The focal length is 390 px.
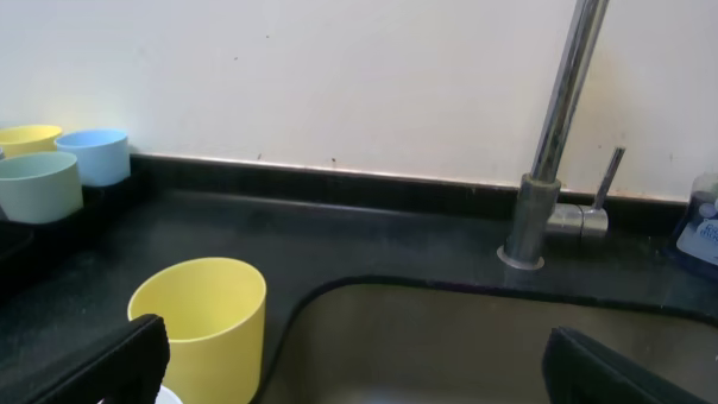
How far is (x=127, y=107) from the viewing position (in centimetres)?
50.0

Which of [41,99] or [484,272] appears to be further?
[41,99]

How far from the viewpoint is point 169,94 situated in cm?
48.5

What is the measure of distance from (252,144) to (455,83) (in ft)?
0.850

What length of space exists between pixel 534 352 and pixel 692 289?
202mm

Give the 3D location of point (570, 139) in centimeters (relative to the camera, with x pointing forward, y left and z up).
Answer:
(44.9, -24.4, 7.2)

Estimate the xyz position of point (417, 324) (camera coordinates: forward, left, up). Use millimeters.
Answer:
(327, -50, -104)

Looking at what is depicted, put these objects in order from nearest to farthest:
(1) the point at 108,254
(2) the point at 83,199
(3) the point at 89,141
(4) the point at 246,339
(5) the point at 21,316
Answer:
(4) the point at 246,339, (5) the point at 21,316, (1) the point at 108,254, (2) the point at 83,199, (3) the point at 89,141

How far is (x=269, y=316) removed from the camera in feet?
1.072

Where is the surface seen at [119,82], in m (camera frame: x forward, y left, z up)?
(0.487, 0.300, 0.150)

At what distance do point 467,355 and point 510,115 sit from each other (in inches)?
10.86

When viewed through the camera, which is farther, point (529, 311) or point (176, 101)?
point (176, 101)

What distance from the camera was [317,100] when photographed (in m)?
0.465

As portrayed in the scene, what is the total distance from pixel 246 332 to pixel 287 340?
102 mm

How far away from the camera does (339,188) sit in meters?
0.494

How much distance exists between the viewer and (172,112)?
494mm

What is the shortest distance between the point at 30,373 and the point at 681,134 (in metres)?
0.646

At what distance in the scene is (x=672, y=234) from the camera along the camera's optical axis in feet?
1.437

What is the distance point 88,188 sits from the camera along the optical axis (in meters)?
0.444

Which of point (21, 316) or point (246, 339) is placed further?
point (21, 316)

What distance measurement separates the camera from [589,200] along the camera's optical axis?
1.504ft

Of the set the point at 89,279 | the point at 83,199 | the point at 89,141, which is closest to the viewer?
the point at 89,279

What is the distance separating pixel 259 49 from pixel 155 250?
0.822ft
